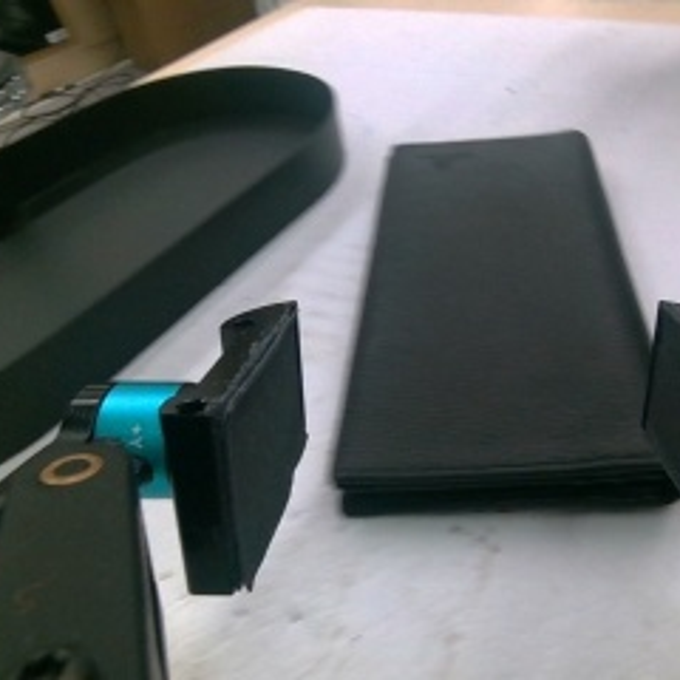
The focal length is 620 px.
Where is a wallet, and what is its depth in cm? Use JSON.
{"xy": [497, 304], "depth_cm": 20.4}
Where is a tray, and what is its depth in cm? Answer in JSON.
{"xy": [247, 213], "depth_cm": 25.4}
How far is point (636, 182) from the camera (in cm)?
27.9
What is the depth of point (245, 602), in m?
0.15
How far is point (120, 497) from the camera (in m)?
0.06
